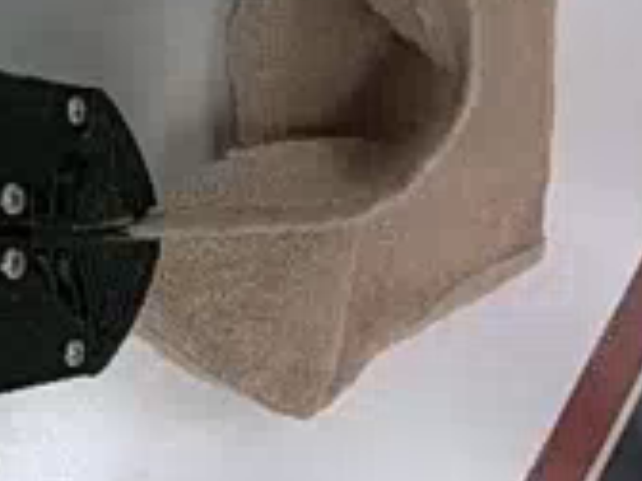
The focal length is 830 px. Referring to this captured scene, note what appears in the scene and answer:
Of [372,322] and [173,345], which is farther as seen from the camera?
[372,322]

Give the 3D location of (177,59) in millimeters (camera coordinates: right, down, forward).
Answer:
(-42, -55, 257)

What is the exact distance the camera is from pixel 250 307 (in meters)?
0.284

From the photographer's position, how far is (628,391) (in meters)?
2.884

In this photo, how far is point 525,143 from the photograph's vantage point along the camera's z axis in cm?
37.0

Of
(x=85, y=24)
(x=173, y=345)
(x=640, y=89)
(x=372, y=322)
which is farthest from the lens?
(x=640, y=89)

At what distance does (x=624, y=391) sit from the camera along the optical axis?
2843mm

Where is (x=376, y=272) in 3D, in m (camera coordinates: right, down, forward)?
(0.023, 0.013, 0.329)

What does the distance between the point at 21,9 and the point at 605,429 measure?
293.1 centimetres

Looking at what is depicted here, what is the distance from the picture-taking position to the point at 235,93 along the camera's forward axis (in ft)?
0.899

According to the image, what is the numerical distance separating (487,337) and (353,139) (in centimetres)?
18.0

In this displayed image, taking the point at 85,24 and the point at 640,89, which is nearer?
the point at 85,24

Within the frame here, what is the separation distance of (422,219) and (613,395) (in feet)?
8.783

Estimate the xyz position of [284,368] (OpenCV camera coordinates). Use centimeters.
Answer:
(-1.2, 4.5, 30.1)

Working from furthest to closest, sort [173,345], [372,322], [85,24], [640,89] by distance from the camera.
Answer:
[640,89], [372,322], [173,345], [85,24]

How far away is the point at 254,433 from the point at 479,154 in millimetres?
147

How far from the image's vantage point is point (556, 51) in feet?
1.241

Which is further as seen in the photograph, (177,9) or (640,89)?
(640,89)

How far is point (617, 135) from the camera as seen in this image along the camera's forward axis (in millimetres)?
448

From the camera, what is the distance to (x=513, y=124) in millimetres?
360

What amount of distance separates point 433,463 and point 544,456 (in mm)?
2287

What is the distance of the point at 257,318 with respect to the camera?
0.944 ft

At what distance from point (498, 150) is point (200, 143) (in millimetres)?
145
